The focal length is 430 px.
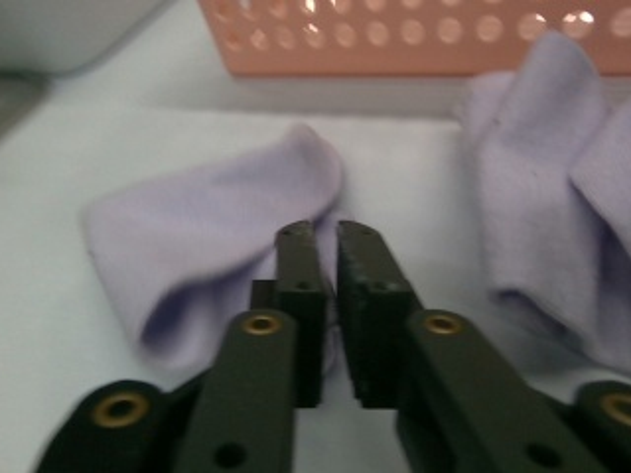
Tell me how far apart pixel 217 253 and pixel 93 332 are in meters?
0.064

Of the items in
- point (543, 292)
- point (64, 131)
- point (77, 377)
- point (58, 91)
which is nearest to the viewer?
point (543, 292)

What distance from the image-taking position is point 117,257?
0.114m

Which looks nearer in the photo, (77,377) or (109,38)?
(77,377)

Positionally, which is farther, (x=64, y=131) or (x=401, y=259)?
(x=64, y=131)

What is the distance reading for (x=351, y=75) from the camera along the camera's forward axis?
0.691 ft

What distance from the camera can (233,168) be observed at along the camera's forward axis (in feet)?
0.461

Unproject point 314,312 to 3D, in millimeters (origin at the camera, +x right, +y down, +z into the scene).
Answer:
(0, 14, 77)

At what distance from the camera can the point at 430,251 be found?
0.137m

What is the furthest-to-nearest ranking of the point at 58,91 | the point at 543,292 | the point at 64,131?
the point at 58,91 > the point at 64,131 > the point at 543,292

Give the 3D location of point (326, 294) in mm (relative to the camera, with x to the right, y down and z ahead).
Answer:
(2, 10, 78)

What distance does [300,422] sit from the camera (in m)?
0.110

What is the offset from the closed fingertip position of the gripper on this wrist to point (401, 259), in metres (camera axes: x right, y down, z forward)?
(0.025, 0.001, 0.025)

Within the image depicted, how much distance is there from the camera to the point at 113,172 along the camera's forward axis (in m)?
0.201

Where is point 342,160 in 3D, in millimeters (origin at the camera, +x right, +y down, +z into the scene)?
(10, -31, 173)

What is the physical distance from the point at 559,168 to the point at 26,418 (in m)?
0.169

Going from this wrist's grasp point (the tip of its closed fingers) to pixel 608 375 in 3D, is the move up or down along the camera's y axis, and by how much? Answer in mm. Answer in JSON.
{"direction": "down", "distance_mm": 21}

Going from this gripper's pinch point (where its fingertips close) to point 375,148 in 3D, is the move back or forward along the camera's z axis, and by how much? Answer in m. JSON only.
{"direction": "forward", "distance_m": 0.061}

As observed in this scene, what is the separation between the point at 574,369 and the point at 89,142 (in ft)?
0.767

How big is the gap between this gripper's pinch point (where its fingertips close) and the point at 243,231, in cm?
2.6

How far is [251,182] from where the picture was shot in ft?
0.450

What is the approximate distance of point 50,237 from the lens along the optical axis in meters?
0.180

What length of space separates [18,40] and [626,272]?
341mm

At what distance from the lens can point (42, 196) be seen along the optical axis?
0.201 m

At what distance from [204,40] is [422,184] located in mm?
200

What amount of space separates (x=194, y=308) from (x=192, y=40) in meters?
0.240

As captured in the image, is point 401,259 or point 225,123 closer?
point 401,259
